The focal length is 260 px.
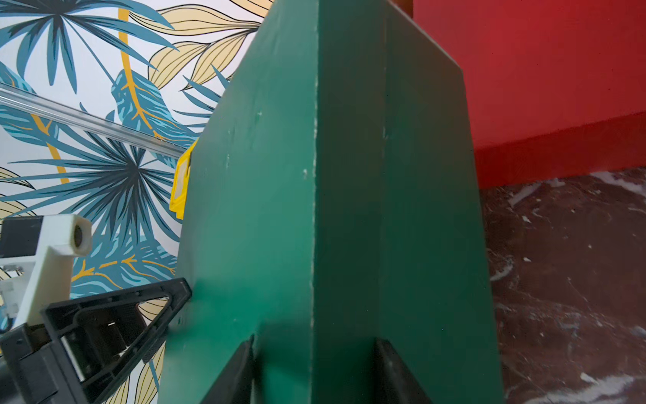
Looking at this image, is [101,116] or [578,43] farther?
[101,116]

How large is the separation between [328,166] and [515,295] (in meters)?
0.305

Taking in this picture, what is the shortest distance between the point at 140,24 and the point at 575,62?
645mm

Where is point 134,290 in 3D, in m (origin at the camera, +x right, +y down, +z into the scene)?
(-0.136, 0.059, 0.179)

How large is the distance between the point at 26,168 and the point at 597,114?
98.6 centimetres

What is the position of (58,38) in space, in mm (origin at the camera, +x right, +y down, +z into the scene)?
(-529, -305, 499)

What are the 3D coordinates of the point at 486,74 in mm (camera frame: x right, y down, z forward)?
(143, -104, 234)

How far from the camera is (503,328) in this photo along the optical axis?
283 mm

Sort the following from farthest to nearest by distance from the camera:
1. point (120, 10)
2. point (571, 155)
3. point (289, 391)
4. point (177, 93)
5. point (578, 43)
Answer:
1. point (177, 93)
2. point (120, 10)
3. point (571, 155)
4. point (578, 43)
5. point (289, 391)

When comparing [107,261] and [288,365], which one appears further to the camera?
[107,261]

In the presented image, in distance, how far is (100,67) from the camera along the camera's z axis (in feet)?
1.848

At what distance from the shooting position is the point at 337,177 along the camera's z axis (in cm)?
8.1

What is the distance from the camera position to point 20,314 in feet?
0.543

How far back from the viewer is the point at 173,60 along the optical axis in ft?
1.830

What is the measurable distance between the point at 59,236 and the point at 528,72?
15.56 inches

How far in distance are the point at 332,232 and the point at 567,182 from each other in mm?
317

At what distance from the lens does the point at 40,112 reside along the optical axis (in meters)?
0.626

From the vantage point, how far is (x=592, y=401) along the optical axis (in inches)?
9.08

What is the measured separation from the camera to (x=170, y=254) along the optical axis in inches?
30.28

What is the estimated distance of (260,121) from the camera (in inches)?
4.88

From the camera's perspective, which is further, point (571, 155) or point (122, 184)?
point (122, 184)

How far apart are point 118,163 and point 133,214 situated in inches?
5.80

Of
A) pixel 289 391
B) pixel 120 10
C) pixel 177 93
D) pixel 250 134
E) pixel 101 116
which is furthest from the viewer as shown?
pixel 101 116
